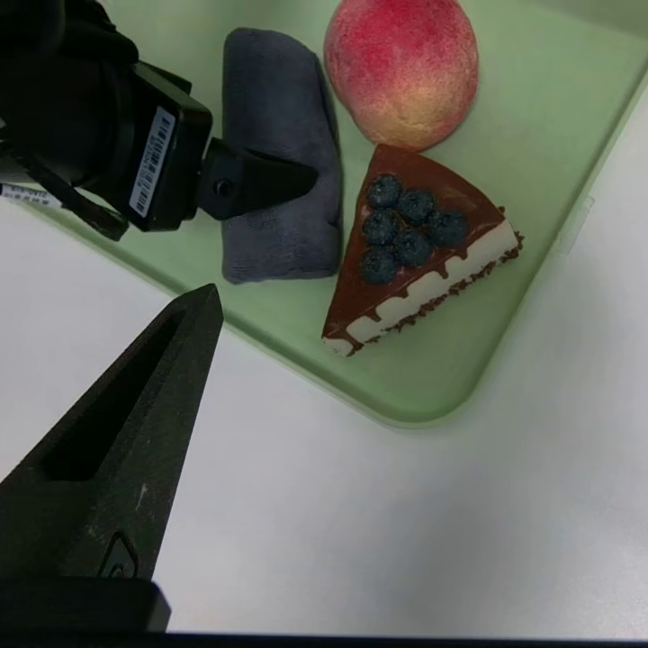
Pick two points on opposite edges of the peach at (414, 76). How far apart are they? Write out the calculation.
Actual size ≈ 6.8 cm
Endpoints: (329, 76), (478, 76)
Apparent size = 478 - 329 = 149 px
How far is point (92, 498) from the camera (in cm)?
7.0
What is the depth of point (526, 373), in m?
0.268
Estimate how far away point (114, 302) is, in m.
0.325
